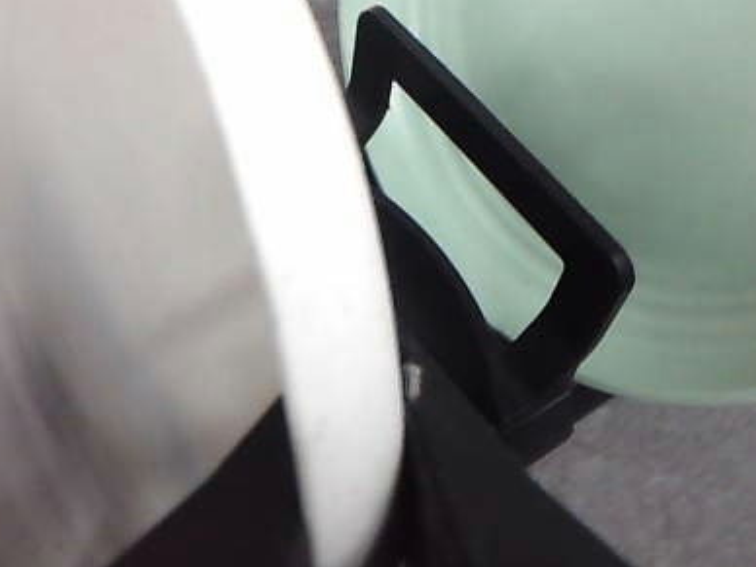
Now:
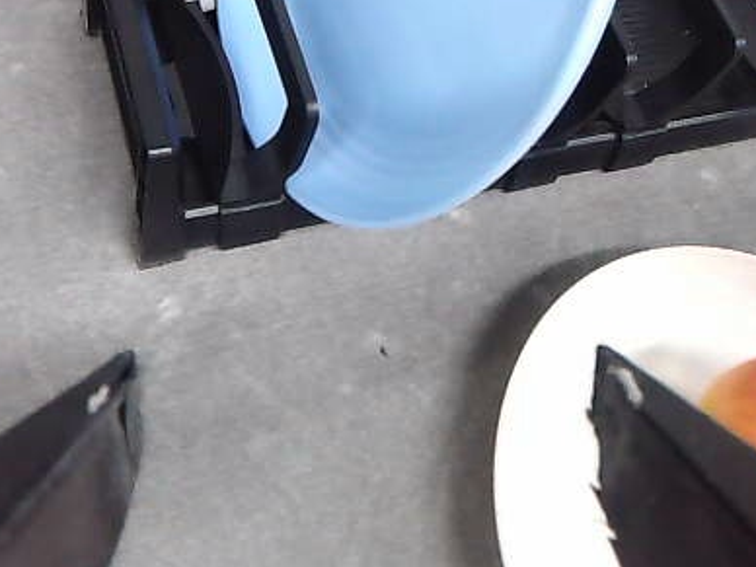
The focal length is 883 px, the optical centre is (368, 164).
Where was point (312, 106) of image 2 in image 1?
out of view
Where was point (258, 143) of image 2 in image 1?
out of view
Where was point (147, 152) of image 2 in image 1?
out of view
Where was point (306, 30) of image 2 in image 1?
out of view
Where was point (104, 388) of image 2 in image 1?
on the gripper
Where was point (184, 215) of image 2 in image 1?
out of view
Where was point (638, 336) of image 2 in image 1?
out of view
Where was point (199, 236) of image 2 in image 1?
out of view
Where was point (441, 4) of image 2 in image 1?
out of view
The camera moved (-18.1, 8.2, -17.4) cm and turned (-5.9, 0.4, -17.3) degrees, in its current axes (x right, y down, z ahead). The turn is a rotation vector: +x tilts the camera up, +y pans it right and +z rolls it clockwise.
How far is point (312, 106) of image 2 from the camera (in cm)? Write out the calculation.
In image 1: out of view, so can't triangulate
Estimated depth ≈ 28.9 cm
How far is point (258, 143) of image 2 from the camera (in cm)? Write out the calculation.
In image 1: out of view, so can't triangulate
Estimated depth ≈ 33.6 cm
